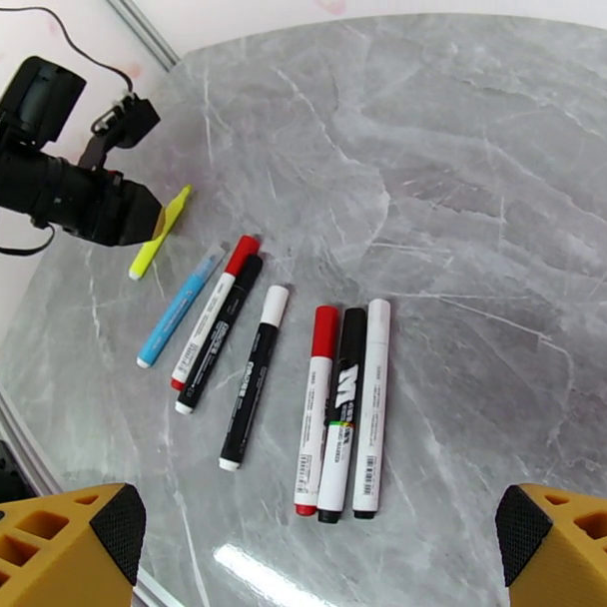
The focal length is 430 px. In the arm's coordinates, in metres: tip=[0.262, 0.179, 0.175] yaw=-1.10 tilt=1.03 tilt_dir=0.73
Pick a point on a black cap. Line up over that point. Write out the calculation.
Black cap: at (330, 517)
Where the gripper would land: (433, 508)
Gap right in the image ~ -0.062 m
Gap up in the image ~ -0.002 m
Image right, in the arm's axes = (cos(yaw), sin(yaw)) = (cos(-1.10), sin(-1.10)) = (0.454, -0.891)
Image up, in the arm's axes = (-sin(yaw), cos(yaw)) = (0.891, 0.454)
Move = gap right * image right + gap up * image up = -0.062 * (0.454, -0.891) + (-0.002) * (0.891, 0.454) = (-0.030, 0.054) m
Target = tip + move = (0.262, 0.179) + (-0.030, 0.054) = (0.232, 0.233) m
Length of the move = sqrt((-0.030)**2 + 0.054**2) = 0.062 m
Already lined up (within 0.02 m)? 0.062 >= 0.02, so no
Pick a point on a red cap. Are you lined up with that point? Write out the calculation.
Red cap: at (325, 329)
Where the gripper would land: (433, 508)
Gap right in the image ~ -0.062 m
Gap up in the image ~ 0.126 m
Image right, in the arm's axes = (cos(yaw), sin(yaw)) = (cos(-1.10), sin(-1.10)) = (0.454, -0.891)
Image up, in the arm's axes = (-sin(yaw), cos(yaw)) = (0.891, 0.454)
Move = gap right * image right + gap up * image up = -0.062 * (0.454, -0.891) + 0.126 * (0.891, 0.454) = (0.084, 0.112) m
Target = tip + move = (0.262, 0.179) + (0.084, 0.112) = (0.346, 0.291) m
Length of the move = sqrt(0.084**2 + 0.112**2) = 0.140 m
Lined up (within 0.02 m)? 0.140 >= 0.02, so no
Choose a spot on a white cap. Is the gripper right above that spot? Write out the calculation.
White cap: at (276, 302)
Where the gripper would land: (433, 508)
Gap right in the image ~ -0.104 m
Gap up in the image ~ 0.157 m
Image right, in the arm's axes = (cos(yaw), sin(yaw)) = (cos(-1.10), sin(-1.10)) = (0.454, -0.891)
Image up, in the arm's axes = (-sin(yaw), cos(yaw)) = (0.891, 0.454)
Move = gap right * image right + gap up * image up = -0.104 * (0.454, -0.891) + 0.157 * (0.891, 0.454) = (0.093, 0.164) m
Target = tip + move = (0.262, 0.179) + (0.093, 0.164) = (0.355, 0.343) m
Length of the move = sqrt(0.093**2 + 0.164**2) = 0.189 m
Lined up (within 0.02 m)? 0.189 >= 0.02, so no
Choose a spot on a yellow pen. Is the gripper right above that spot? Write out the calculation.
Yellow pen: at (176, 207)
Where the gripper would land: (433, 508)
Gap right in the image ~ -0.238 m
Gap up in the image ~ 0.305 m
Image right, in the arm's axes = (cos(yaw), sin(yaw)) = (cos(-1.10), sin(-1.10)) = (0.454, -0.891)
Image up, in the arm's axes = (-sin(yaw), cos(yaw)) = (0.891, 0.454)
Move = gap right * image right + gap up * image up = -0.238 * (0.454, -0.891) + 0.305 * (0.891, 0.454) = (0.164, 0.351) m
Target = tip + move = (0.262, 0.179) + (0.164, 0.351) = (0.426, 0.530) m
Length of the move = sqrt(0.164**2 + 0.351**2) = 0.387 m
Lined up (within 0.02 m)? 0.387 >= 0.02, so no
